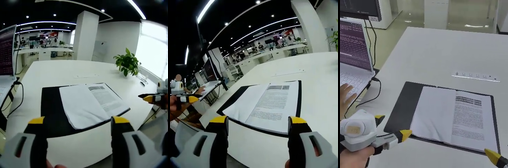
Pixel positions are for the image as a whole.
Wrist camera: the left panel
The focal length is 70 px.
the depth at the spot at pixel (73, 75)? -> 64.4 centimeters.
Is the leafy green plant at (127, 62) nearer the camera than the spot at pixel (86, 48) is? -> Yes.
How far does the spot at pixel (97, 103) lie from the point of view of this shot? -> 38.6 centimeters.
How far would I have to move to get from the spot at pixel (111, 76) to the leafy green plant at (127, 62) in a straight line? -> 31.4 centimeters.
